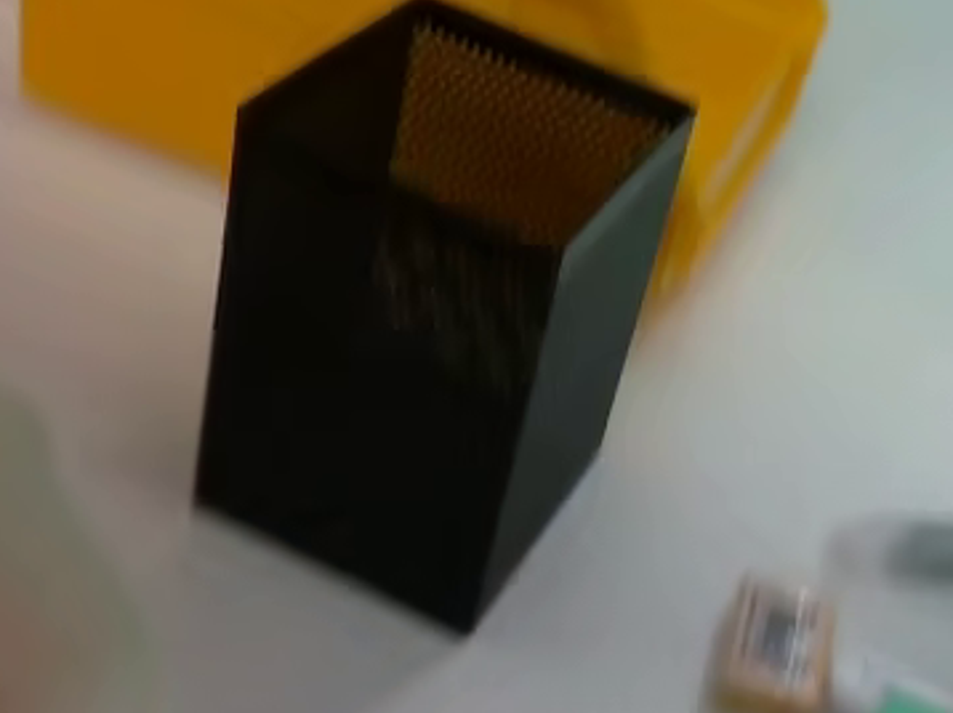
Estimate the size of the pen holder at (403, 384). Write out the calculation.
True size ≈ 12.5 cm
Edge pixels: (332, 567), (496, 27)
Apparent size = √((496 − 332)² + (567 − 27)²) = 564 px
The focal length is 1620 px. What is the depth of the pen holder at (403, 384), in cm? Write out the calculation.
Depth = focal length × true size / apparent size = 1620 × 12.5 / 564 = 35.9 cm
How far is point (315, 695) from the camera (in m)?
0.335
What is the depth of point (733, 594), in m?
0.385
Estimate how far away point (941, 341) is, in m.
0.492
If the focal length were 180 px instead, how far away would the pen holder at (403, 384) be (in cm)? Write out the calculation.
Depth = focal length × true size / apparent size = 180 × 12.5 / 564 = 4.0 cm
